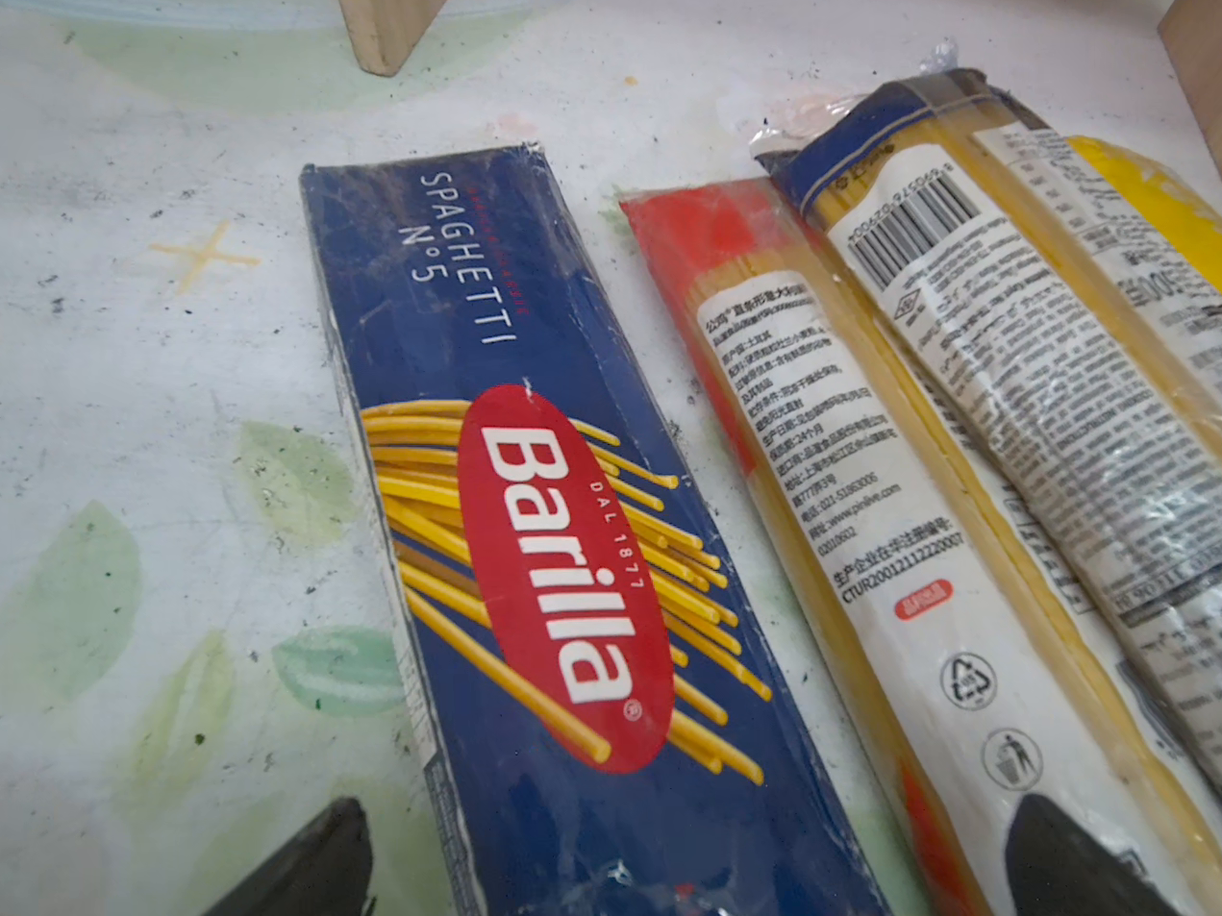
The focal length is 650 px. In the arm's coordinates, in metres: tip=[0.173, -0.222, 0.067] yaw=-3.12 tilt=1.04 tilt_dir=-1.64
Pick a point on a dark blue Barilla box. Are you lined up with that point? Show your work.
Dark blue Barilla box: pixel (553, 532)
Where the gripper would land if lowered straight down: (672, 854)
Gap right in the picture ≈ -0.026 m
Gap up in the picture ≈ 0.054 m
Picture right, in the arm's axes = (cos(yaw), sin(yaw)) = (cos(-3.12), sin(-3.12)) = (-1.000, -0.022)
Picture up, in the arm's axes = (-sin(yaw), cos(yaw)) = (0.022, -1.000)
Move = gap right * picture right + gap up * picture up = -0.026 * (-1.000, -0.022) + 0.054 * (0.022, -1.000) = (0.027, -0.053) m
New position = tip + move = (0.173, -0.222) + (0.027, -0.053) = (0.200, -0.275) m
Length of the move = sqrt(0.027^2 + (-0.053)^2) = 0.059 m
Lined up (within 0.02 m)? 0.059 >= 0.02, so no
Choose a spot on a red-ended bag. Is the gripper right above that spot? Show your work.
Red-ended bag: pixel (800, 415)
Where the gripper would land if lowered straight down: (672, 854)
Gap right in the picture ≈ 0.033 m
Gap up in the picture ≈ 0.095 m
Picture right, in the arm's axes = (cos(yaw), sin(yaw)) = (cos(-3.12), sin(-3.12)) = (-1.000, -0.022)
Picture up, in the arm's axes = (-sin(yaw), cos(yaw)) = (0.022, -1.000)
Move = gap right * picture right + gap up * picture up = 0.033 * (-1.000, -0.022) + 0.095 * (0.022, -1.000) = (-0.031, -0.096) m
New position = tip + move = (0.173, -0.222) + (-0.031, -0.096) = (0.142, -0.318) m
Length of the move = sqrt((-0.031)^2 + (-0.096)^2) = 0.101 m
Lined up (within 0.02 m)? 0.101 >= 0.02, so no
